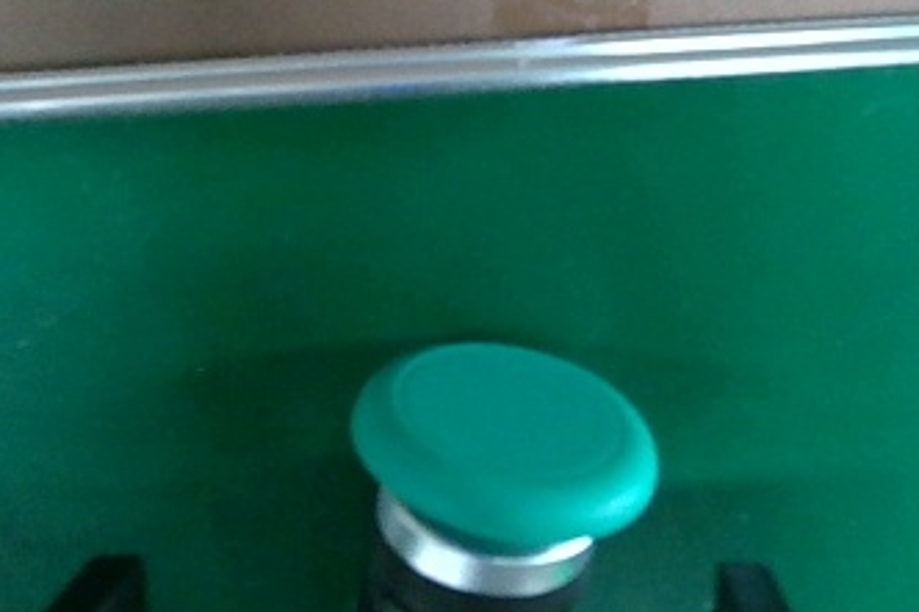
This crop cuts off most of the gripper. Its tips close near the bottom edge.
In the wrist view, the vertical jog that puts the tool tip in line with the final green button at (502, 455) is 3 centimeters up.
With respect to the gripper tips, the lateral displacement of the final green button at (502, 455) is 1 centimeter right.
